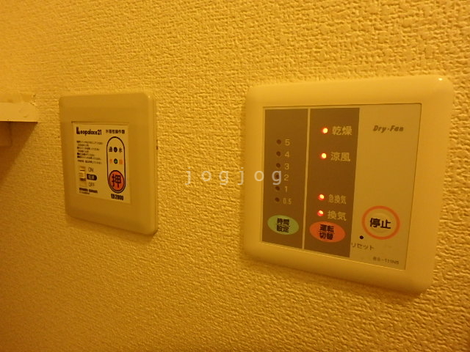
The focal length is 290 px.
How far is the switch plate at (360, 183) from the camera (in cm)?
17.7
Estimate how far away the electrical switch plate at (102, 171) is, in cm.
26.7
